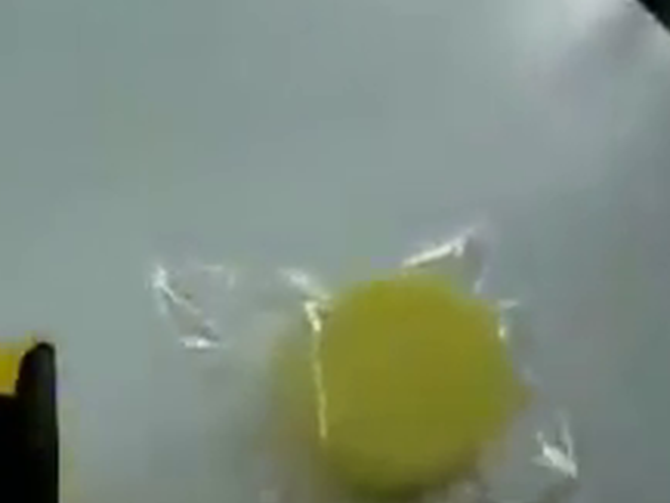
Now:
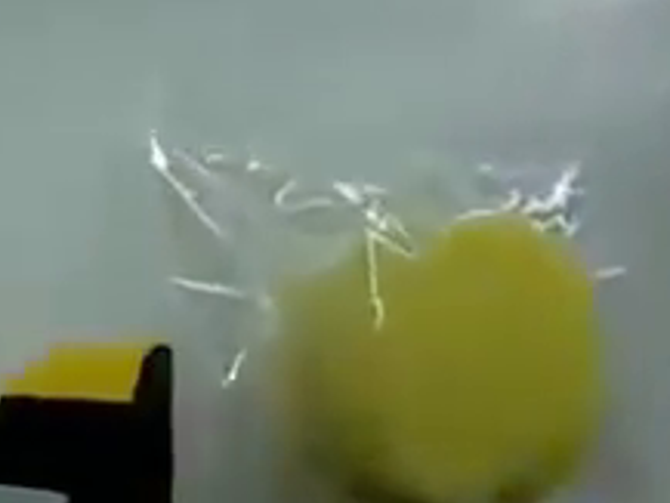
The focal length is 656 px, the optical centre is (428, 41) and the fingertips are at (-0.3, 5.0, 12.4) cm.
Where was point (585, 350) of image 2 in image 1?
[496, 360]
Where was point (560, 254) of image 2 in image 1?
[460, 289]
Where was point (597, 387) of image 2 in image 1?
[514, 387]
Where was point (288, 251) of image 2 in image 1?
[263, 327]
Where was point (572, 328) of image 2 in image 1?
[481, 345]
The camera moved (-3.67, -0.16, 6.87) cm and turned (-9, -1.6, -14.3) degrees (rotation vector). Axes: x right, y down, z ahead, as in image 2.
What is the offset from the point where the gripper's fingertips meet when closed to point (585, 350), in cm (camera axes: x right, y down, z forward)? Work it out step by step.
Match in image 1: (496, 360)
Lens distortion: too large to triangulate
Depth ≈ 14.8 cm
Right of the camera ≈ 3.9 cm
Down from the camera ≈ 7.8 cm
From the fingertips = (right, down, depth) − fingertips = (3.9, 7.8, 14.8) − (-0.3, 5.0, 12.4) = (4.2, 2.8, 2.4) cm
Is that point where the fingertips would close? no
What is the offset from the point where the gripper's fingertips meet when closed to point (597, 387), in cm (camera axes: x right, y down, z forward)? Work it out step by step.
Match in image 1: (514, 387)
Lens distortion: too large to triangulate
Depth ≈ 14.7 cm
Right of the camera ≈ 4.3 cm
Down from the camera ≈ 8.9 cm
From the fingertips = (right, down, depth) − fingertips = (4.3, 8.9, 14.7) − (-0.3, 5.0, 12.4) = (4.6, 3.9, 2.3) cm
Is that point where the fingertips would close? no
